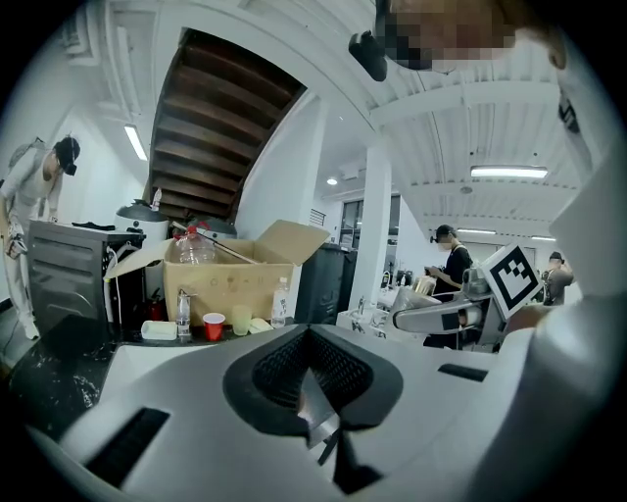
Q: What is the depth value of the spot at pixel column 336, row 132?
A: 3.28 meters
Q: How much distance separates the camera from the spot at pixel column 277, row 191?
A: 1.30 meters
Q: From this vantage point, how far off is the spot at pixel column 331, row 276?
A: 1.35 meters
